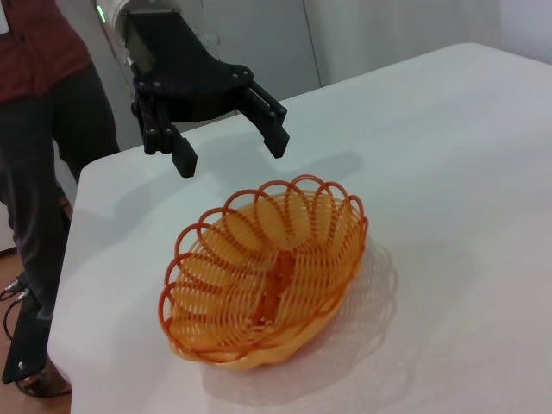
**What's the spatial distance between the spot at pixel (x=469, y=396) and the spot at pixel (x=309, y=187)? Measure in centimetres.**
28.1 centimeters.

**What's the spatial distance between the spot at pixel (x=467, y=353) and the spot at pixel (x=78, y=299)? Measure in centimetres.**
32.2 centimeters.

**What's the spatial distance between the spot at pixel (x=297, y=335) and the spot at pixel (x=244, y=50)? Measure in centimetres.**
201.4 centimeters.

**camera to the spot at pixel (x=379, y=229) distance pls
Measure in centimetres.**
45.4 centimeters.

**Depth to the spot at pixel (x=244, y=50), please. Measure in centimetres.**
219.6 centimeters.

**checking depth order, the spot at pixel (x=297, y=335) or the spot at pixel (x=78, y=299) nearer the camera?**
The spot at pixel (x=297, y=335).

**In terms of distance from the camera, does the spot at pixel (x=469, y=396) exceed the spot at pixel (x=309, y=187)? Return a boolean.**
False

